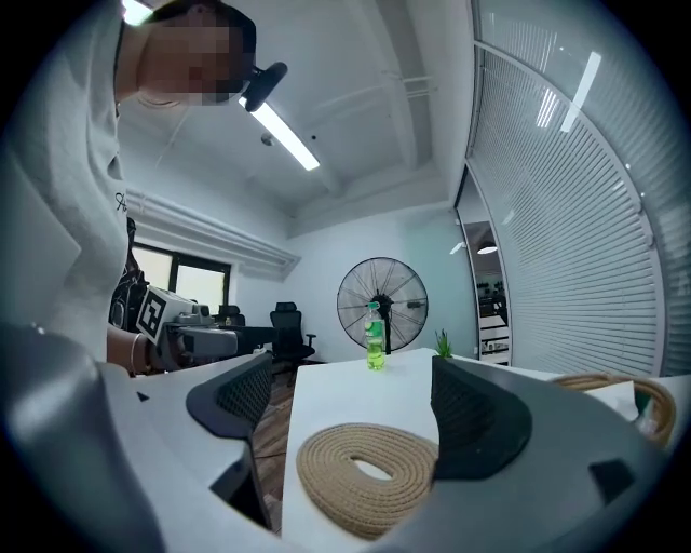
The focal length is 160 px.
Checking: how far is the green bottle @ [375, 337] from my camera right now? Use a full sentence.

The green bottle @ [375, 337] sits 54.9 cm from the camera.

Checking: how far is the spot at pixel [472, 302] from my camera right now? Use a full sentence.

The spot at pixel [472, 302] sits 181.4 cm from the camera.

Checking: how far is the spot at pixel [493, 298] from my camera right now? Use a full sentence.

The spot at pixel [493, 298] sits 131.1 cm from the camera.

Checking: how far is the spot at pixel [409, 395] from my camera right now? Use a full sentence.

The spot at pixel [409, 395] sits 33.5 cm from the camera.

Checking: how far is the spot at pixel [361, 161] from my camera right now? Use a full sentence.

The spot at pixel [361, 161] sits 249.2 cm from the camera.

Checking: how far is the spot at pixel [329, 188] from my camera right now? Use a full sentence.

The spot at pixel [329, 188] sits 274.5 cm from the camera.

